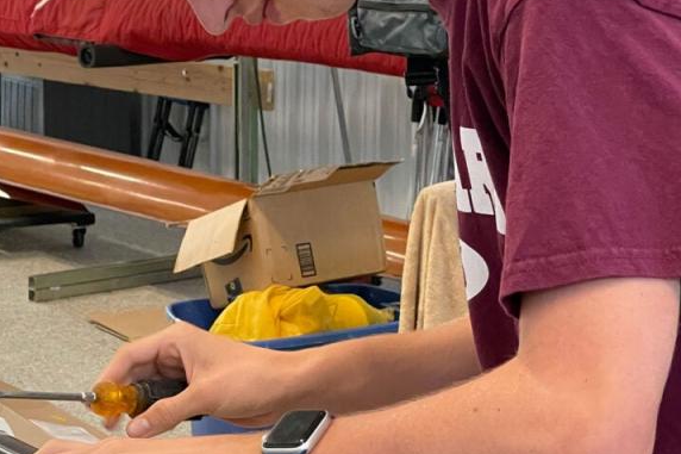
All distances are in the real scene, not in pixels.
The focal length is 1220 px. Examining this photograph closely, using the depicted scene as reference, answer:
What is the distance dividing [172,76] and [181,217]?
1.02 metres

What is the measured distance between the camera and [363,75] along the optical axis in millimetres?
5015

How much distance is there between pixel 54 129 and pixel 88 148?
242 centimetres

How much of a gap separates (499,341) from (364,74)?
4.11 m

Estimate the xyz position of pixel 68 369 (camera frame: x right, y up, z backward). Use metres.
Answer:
(-0.74, -0.39, -3.29)

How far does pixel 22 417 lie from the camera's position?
1.37 meters

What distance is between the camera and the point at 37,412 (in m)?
1.49

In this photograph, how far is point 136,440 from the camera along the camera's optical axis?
0.89 meters

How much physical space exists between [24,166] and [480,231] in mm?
3633

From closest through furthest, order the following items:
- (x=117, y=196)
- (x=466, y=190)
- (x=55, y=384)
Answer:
1. (x=466, y=190)
2. (x=55, y=384)
3. (x=117, y=196)

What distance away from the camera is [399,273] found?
11.2 ft

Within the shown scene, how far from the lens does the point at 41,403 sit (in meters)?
1.57

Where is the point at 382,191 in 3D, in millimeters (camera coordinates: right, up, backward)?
(177, 150, -5101)

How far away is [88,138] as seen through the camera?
6660 millimetres

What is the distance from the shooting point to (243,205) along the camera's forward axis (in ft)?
10.4

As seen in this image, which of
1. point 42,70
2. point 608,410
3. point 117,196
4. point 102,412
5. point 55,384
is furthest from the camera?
point 42,70

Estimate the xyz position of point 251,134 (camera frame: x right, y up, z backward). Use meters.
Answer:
(-0.33, 0.34, -4.50)

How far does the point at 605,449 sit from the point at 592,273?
0.33 ft

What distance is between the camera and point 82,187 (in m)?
4.12

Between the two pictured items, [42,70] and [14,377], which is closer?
[14,377]

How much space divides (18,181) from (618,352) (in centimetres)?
391

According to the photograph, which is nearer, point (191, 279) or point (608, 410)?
point (608, 410)
